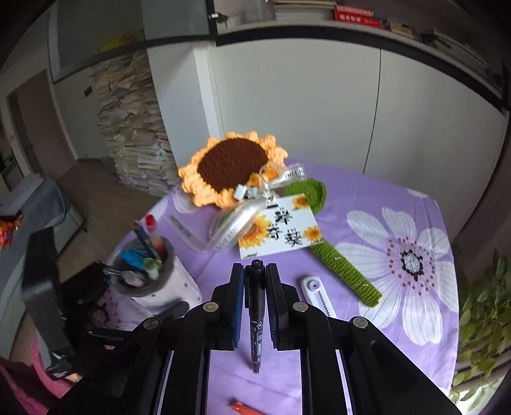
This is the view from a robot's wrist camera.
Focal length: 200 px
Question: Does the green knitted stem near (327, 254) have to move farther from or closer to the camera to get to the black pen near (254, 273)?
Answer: closer

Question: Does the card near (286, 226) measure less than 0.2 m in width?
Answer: Yes

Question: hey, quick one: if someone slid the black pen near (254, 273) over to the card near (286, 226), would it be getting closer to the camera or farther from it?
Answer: farther

